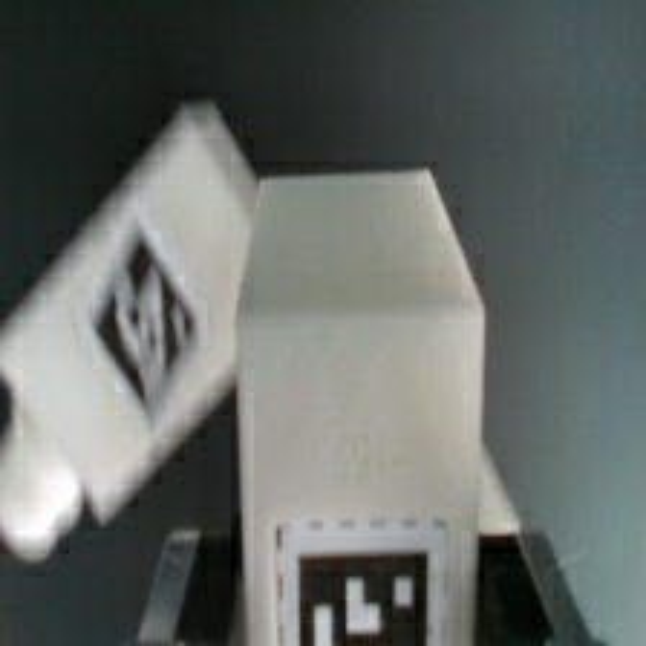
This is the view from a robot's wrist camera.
Operator: What's the camera depth reading for point (520, 162)?
Options: 13 inches | 6 inches
Robot: 6 inches
Operator: At what distance from the camera does point (145, 555) appear?
Options: 3 inches | 13 inches | 7 inches | 25 inches
Robot: 7 inches
Operator: Distance of point (416, 131) from the lens?
Options: 3 inches | 6 inches
Robot: 6 inches
Operator: depth check: point (33, 408) vs point (96, 168), which is farther
Options: point (96, 168) | point (33, 408)
Robot: point (96, 168)
Operator: What is the distance between the camera and point (82, 560)?
Options: 7 inches | 11 inches | 18 inches | 4 inches
Robot: 7 inches
Operator: Along the viewing direction, how far away is point (171, 390)?
Options: 8 inches | 15 inches | 3 inches | 5 inches
Robot: 5 inches
